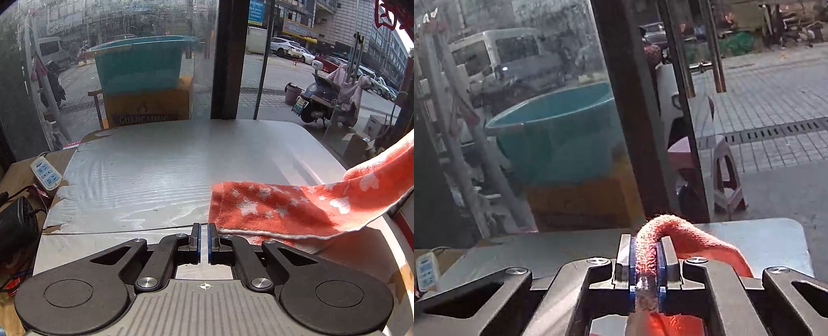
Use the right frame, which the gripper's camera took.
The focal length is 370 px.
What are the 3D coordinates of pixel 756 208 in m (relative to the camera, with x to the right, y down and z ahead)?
(0.807, 0.246, 2.137)

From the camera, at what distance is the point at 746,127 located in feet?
11.172

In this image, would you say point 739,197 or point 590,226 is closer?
point 590,226

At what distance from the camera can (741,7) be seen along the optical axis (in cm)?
513.1

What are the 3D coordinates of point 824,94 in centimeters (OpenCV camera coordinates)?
(227.2, -81.1, 369.2)

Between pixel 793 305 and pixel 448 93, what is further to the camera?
pixel 448 93

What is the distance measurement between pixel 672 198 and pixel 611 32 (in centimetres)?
30.8

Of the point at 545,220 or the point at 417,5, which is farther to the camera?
the point at 545,220

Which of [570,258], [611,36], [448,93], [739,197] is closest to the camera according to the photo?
[611,36]

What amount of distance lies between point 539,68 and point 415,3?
349mm

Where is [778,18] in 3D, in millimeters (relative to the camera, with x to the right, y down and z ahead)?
(2380, -2283, 5007)

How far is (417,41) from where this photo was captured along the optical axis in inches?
27.76

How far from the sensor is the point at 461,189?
33.25 inches

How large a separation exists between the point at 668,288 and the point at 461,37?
2.416ft

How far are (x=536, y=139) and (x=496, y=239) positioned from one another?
0.805 ft

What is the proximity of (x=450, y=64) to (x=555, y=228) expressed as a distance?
0.462m

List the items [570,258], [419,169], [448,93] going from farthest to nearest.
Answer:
1. [419,169]
2. [448,93]
3. [570,258]

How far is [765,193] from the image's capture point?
2.250 m

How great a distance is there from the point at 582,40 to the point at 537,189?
364mm

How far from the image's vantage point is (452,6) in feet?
2.150

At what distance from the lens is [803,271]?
1.526 ft

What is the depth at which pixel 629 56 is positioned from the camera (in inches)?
22.65

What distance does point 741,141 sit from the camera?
316.1 cm
